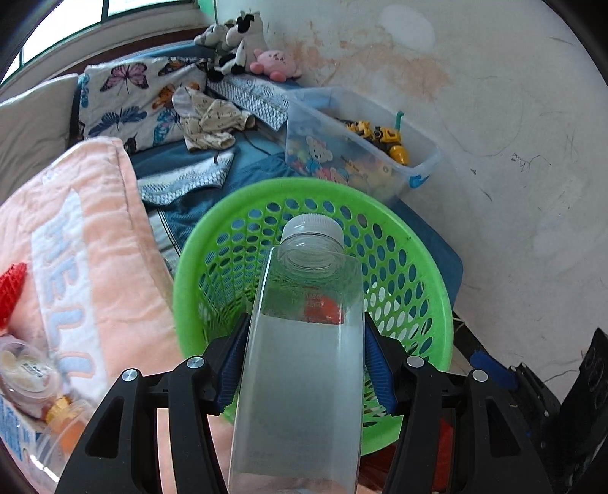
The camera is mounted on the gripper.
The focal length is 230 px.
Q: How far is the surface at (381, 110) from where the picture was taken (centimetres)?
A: 65.7 cm
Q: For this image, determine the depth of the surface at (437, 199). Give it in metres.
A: 0.703 m
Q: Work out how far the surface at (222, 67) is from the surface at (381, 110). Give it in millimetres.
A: 740 mm
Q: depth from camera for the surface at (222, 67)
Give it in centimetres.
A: 75.1 cm
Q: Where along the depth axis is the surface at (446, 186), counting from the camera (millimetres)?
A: 654 mm
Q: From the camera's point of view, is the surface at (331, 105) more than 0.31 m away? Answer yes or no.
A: yes
